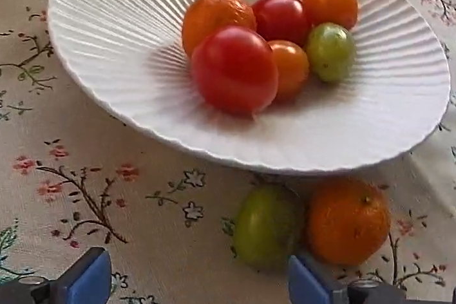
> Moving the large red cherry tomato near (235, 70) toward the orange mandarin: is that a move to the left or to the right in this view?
Right
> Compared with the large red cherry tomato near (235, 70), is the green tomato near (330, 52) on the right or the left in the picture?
Right
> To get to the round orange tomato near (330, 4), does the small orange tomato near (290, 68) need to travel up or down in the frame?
Up
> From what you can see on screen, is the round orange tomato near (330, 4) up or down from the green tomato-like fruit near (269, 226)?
Up
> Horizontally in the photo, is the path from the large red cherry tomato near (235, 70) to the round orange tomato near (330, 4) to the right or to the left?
Right
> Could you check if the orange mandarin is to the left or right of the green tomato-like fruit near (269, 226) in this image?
Right
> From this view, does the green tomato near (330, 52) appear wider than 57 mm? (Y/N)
N
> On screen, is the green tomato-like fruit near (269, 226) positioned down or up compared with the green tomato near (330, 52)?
Down
